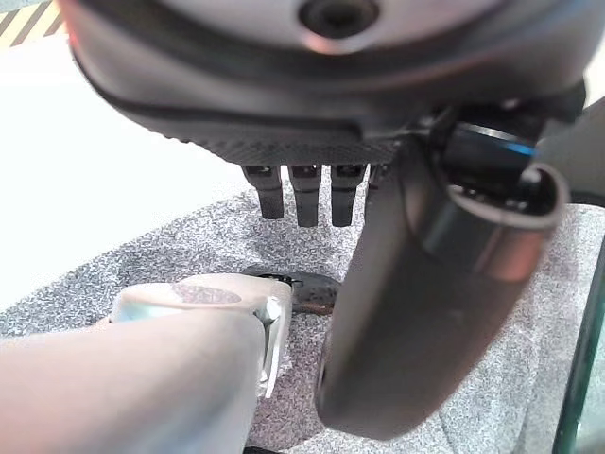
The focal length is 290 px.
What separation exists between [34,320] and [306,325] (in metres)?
0.409

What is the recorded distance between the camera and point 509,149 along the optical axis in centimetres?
5.0

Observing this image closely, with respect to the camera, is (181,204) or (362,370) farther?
(181,204)

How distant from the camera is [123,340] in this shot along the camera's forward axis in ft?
0.342

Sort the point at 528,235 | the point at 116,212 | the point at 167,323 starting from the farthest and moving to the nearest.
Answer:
the point at 116,212, the point at 167,323, the point at 528,235

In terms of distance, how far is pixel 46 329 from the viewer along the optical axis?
0.420 m

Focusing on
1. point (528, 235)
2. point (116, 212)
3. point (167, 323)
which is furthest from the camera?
point (116, 212)

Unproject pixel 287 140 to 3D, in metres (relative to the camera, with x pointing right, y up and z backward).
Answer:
(-0.007, 0.022, -0.066)

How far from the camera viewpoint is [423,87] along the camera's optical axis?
0.050 meters

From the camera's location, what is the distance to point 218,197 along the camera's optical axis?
47.9cm

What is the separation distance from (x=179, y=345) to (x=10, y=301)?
51.5 cm

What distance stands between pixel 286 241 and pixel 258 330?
343 mm

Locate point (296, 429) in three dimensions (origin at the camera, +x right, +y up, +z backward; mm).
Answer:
(-36, -309, -457)

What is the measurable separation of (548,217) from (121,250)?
533 millimetres

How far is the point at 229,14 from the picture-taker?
45 millimetres

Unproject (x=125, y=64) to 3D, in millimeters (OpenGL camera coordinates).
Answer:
(-35, 31, -52)

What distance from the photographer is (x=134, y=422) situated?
7.8 centimetres

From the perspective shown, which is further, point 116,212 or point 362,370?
point 116,212

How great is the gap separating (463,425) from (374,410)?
0.547 meters

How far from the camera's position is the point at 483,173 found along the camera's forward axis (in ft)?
0.168

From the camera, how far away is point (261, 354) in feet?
0.483

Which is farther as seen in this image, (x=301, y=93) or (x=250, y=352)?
(x=250, y=352)

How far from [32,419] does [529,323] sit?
649mm
